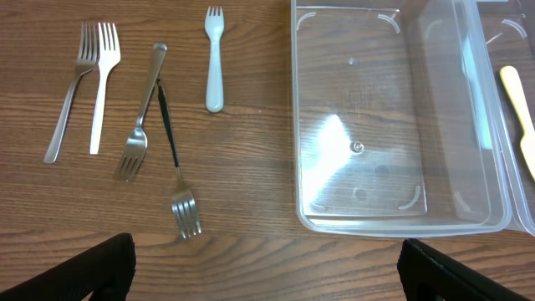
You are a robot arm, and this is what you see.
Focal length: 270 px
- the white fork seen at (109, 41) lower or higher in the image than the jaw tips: Higher.
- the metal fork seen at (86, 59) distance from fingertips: 14.9 inches.
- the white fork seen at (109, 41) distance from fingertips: 15.0 inches.
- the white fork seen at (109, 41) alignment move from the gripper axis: 8.3 inches left, 1.8 inches up.
